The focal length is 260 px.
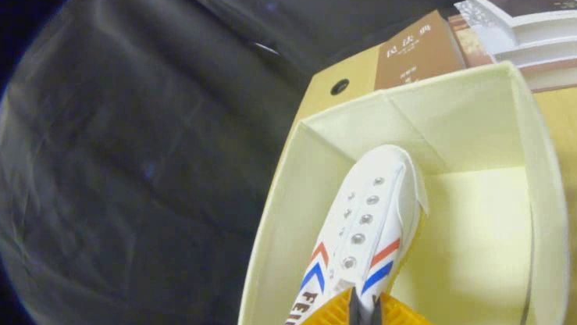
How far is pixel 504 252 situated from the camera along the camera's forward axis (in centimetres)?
16.0

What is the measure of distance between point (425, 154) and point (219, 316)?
714 millimetres

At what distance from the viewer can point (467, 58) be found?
28.5 cm

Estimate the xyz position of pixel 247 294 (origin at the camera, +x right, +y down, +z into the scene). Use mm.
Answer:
(-40, 113, 174)

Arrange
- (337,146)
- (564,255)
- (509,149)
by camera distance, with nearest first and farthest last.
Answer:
(564,255), (509,149), (337,146)

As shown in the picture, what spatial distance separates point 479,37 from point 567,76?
0.141m

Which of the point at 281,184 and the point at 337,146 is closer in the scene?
the point at 281,184

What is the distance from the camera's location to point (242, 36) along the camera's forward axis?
86.5 centimetres

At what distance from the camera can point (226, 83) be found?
0.822 metres

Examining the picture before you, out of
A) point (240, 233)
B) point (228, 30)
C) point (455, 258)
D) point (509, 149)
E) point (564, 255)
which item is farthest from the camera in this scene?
point (228, 30)

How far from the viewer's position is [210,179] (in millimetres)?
723

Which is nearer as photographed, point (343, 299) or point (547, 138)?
point (547, 138)

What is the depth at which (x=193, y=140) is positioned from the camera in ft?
2.379

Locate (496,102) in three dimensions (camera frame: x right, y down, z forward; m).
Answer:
(0.137, -0.055, 0.130)

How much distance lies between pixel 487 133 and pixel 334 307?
0.190m

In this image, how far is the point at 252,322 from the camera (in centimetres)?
16.6

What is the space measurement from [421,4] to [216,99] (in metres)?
0.711

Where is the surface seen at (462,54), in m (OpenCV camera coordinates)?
(0.246, -0.207, 0.297)

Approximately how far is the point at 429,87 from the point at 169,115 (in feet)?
2.363

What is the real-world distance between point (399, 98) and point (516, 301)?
235mm

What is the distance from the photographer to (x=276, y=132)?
0.886m

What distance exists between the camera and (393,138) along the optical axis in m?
0.228
